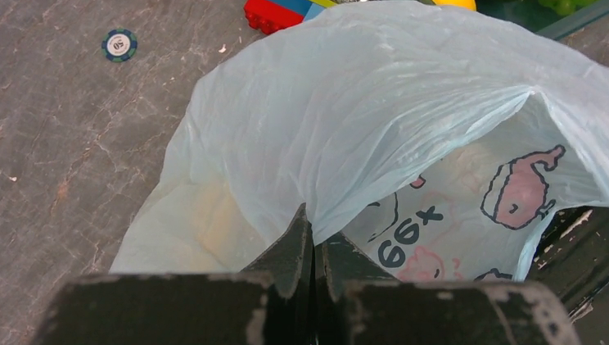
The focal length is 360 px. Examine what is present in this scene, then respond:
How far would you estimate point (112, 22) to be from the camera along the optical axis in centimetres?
41.5

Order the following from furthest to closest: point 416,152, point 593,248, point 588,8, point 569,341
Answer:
point 593,248
point 588,8
point 416,152
point 569,341

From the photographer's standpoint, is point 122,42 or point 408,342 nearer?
point 408,342

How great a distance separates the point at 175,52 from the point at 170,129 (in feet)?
0.294

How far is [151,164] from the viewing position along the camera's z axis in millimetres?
388

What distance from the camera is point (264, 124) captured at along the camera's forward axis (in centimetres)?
17.7

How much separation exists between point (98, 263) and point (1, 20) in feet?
1.011

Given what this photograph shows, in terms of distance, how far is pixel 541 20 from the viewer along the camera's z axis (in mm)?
359

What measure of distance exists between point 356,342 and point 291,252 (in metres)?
0.063

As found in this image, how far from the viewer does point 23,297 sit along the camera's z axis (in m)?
0.378

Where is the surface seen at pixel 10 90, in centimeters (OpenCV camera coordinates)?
(-33.2, -9.3, 41.1)

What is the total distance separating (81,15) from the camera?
0.419 metres

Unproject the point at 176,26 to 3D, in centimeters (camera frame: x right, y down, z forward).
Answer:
(-14.6, -16.7, 40.9)

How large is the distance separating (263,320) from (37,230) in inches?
17.76

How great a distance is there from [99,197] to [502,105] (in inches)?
15.73

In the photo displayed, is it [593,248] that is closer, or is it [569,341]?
[569,341]

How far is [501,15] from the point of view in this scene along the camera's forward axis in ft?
1.195

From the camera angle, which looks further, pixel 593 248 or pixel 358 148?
pixel 593 248

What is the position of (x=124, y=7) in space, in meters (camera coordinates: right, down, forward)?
(-0.209, -0.192, 0.416)

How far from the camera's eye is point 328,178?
123 mm

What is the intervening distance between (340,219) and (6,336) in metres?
0.435

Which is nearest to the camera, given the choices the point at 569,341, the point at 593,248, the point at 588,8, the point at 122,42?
the point at 569,341

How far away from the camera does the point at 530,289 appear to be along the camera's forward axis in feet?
0.103
